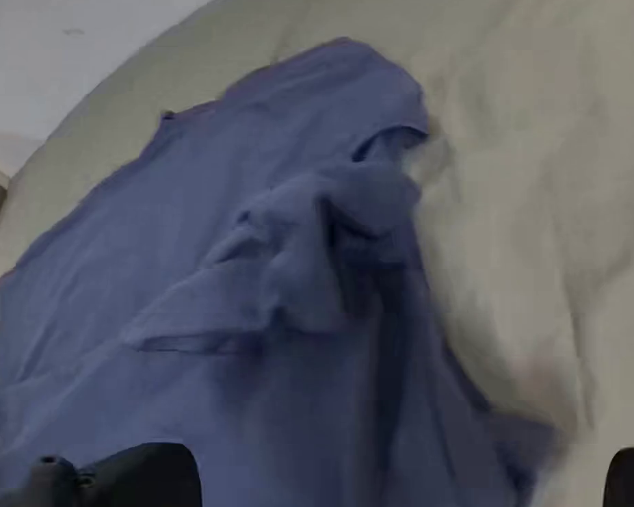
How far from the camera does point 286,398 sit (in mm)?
174

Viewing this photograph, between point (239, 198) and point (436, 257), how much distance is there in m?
0.152

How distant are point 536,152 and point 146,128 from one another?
44.6cm

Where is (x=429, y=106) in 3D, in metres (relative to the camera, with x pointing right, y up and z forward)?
(0.070, 0.096, 0.232)

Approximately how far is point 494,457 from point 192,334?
153 mm

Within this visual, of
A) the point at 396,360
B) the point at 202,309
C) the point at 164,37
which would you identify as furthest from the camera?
the point at 164,37

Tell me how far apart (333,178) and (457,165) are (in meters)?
0.068

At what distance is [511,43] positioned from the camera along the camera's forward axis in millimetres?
232

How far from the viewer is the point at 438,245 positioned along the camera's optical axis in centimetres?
18.1

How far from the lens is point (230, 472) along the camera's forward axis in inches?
6.69

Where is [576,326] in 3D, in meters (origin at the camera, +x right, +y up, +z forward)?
(0.104, -0.030, 0.131)

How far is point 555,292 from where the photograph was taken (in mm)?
142

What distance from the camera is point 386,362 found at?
162 mm

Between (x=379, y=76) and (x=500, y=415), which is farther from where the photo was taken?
(x=379, y=76)

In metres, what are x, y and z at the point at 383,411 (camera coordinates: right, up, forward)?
(0.025, -0.065, 0.149)

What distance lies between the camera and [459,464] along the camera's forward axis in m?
0.125

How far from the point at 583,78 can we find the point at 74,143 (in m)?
0.800

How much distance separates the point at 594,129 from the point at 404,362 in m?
0.163

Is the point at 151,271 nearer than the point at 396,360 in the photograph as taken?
No

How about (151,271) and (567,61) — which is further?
(151,271)

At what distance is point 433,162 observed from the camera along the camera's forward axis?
0.208 m

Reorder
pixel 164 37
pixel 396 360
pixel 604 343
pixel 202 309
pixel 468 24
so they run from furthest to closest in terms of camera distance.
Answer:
pixel 164 37 → pixel 468 24 → pixel 202 309 → pixel 396 360 → pixel 604 343

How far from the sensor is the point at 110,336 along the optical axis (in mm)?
275
